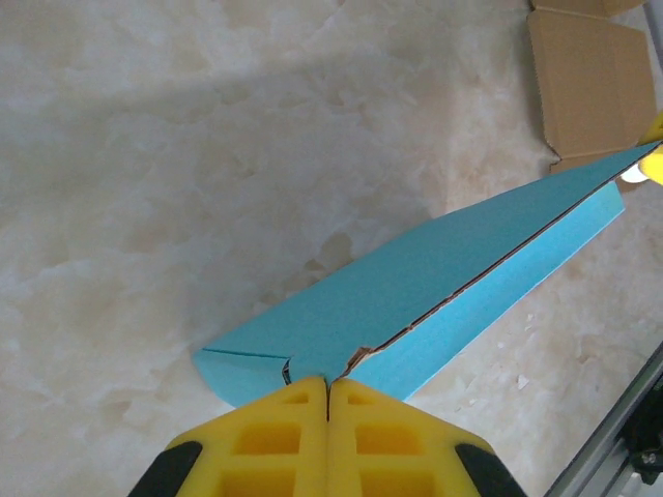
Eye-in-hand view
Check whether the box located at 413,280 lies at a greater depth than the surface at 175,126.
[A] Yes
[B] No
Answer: [B] No
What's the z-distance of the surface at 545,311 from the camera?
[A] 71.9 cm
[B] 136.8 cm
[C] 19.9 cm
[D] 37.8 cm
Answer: [D] 37.8 cm
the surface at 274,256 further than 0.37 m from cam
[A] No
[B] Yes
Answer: [A] No
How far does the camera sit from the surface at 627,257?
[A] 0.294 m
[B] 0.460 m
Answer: [B] 0.460 m
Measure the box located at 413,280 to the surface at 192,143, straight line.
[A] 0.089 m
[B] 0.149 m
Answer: [B] 0.149 m
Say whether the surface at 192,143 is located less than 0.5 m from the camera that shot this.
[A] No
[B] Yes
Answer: [B] Yes
